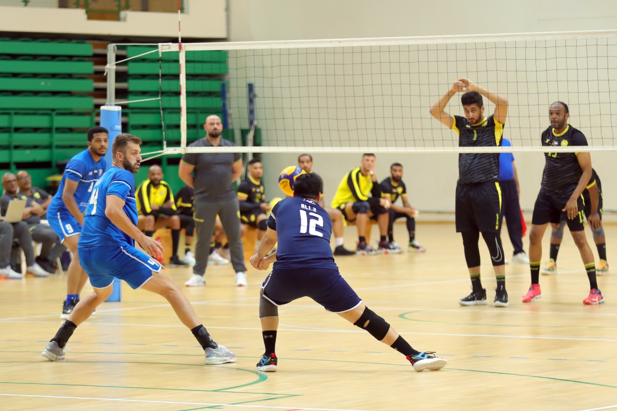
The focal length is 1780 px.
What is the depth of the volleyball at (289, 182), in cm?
1143.7
